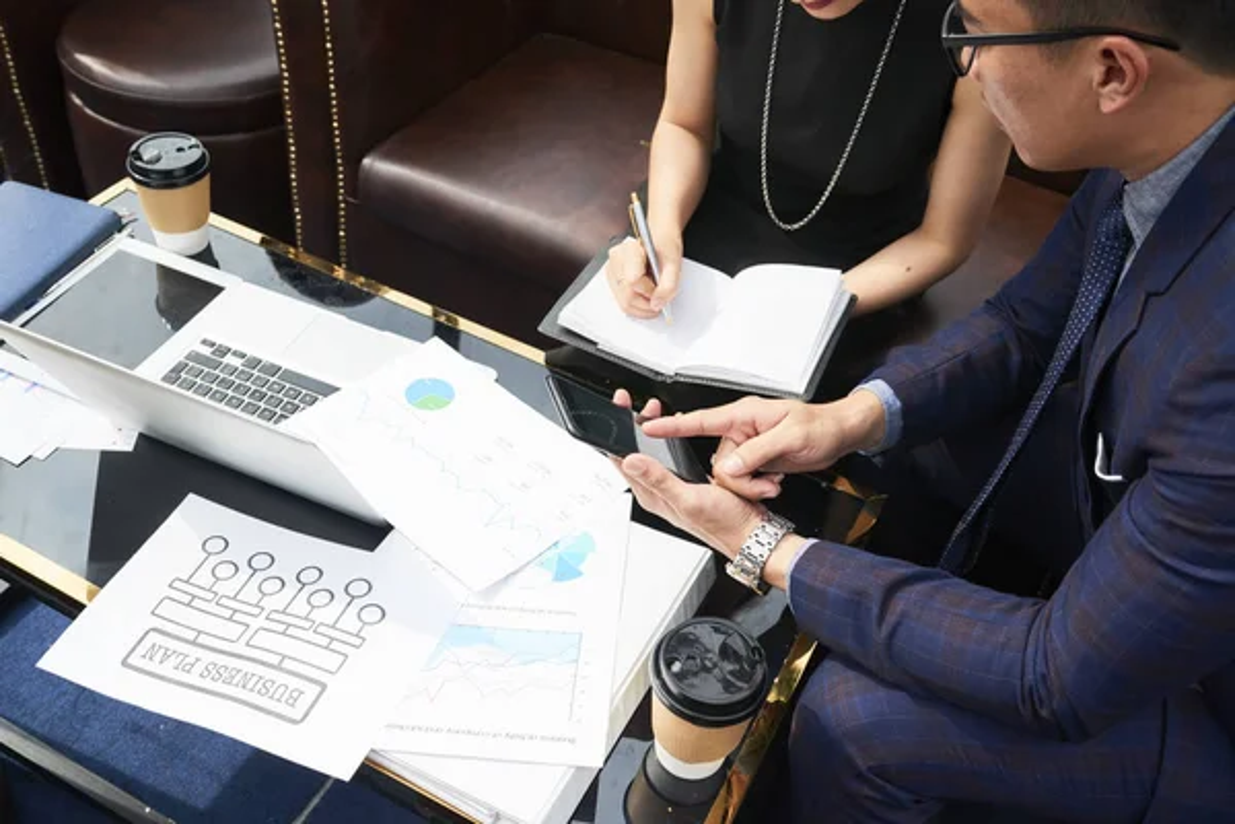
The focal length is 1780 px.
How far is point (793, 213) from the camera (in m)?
1.578
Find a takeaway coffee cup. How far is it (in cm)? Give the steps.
Position in the image: (700, 705)
Endpoints: (678, 802), (721, 619)
Size in the image = sqrt((721 - 678)^2 + (802 - 619)^2) = 188 px
True size: about 11.5 cm
Distance = focal length * true size / size in the image = 1780 * 11.5 / 188 = 108.9 cm
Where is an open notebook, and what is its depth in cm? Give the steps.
Position in the image: (719, 326)
Endpoints: (542, 326), (842, 326)
Size in the image = 842 - 542 = 300 px
True size: about 23.1 cm
Distance = focal length * true size / size in the image = 1780 * 23.1 / 300 = 137.1 cm
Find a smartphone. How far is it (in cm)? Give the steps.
Position in the image: (618, 429)
Endpoints: (546, 382), (707, 478)
Size in the image = sqrt((707 - 546)^2 + (478 - 382)^2) = 187 px
True size: about 14.0 cm
Distance = focal length * true size / size in the image = 1780 * 14.0 / 187 = 133.3 cm
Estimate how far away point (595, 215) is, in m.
1.627
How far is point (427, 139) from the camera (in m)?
1.717
